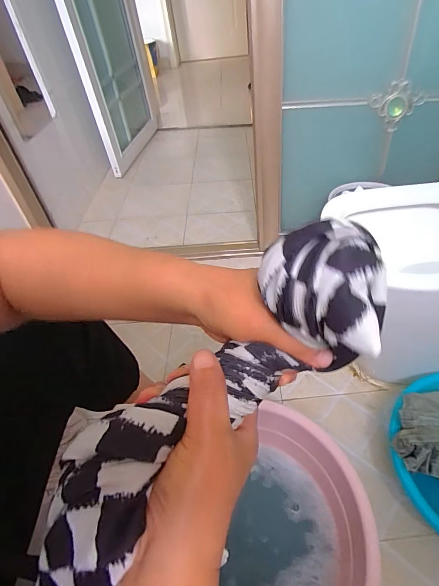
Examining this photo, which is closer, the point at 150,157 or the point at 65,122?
the point at 65,122

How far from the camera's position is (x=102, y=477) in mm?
201

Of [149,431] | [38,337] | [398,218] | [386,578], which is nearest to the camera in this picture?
[149,431]

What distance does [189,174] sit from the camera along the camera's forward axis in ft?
6.222

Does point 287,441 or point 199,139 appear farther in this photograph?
point 199,139

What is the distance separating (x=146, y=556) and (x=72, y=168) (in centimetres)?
178.7

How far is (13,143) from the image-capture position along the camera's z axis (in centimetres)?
114.2

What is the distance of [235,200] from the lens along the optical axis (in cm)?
158.3

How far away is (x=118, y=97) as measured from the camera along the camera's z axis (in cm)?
168.3

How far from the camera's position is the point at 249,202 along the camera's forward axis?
158.1 centimetres

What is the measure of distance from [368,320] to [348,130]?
970mm

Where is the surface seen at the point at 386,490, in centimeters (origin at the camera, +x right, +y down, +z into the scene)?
(35.2, 40.5, 68.0)

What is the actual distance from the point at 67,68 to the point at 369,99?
1.250 meters

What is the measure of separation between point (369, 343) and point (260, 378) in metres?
0.086

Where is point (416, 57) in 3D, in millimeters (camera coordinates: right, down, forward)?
(939, -1112, 1457)

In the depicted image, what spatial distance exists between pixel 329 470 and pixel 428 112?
982 mm

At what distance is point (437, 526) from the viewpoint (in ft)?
1.817

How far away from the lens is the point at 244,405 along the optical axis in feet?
0.759

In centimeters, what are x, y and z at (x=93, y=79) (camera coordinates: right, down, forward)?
(-51.3, -91.0, 152.5)

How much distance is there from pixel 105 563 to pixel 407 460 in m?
0.609

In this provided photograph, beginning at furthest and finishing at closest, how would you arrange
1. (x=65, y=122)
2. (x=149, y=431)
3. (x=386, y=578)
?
(x=65, y=122)
(x=386, y=578)
(x=149, y=431)

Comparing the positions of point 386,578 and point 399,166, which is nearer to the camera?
point 386,578

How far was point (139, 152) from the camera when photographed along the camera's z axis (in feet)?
6.141
